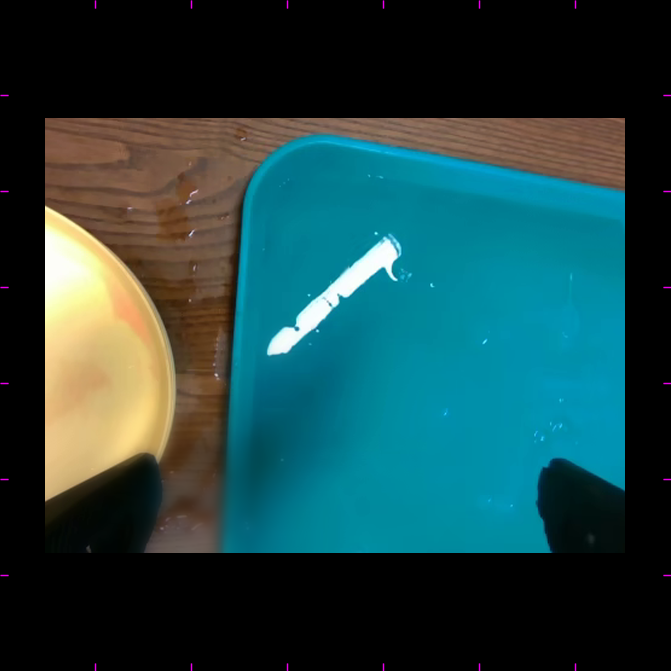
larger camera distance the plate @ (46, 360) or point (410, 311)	point (410, 311)
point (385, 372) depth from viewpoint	24.4 cm
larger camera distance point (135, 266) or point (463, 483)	point (463, 483)
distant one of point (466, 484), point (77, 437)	point (466, 484)
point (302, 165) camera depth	21.9 cm
